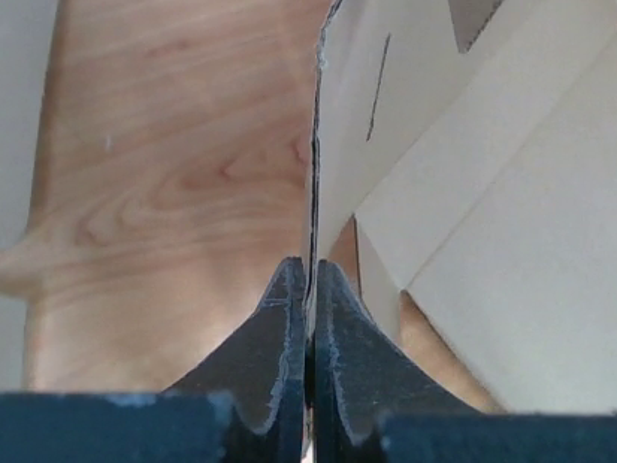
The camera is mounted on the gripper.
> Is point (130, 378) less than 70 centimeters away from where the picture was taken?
yes
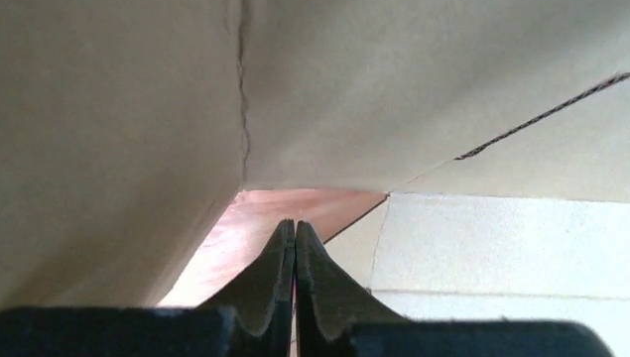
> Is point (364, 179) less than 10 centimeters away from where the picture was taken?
no
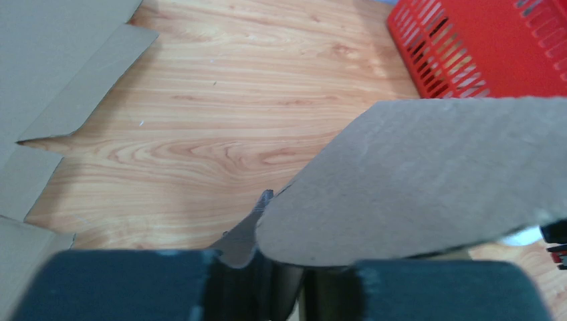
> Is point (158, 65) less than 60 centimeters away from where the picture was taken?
yes
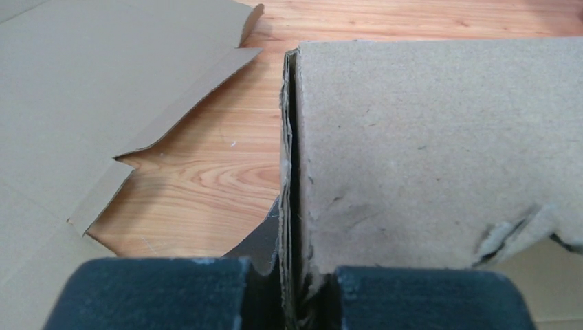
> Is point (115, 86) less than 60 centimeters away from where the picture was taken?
yes
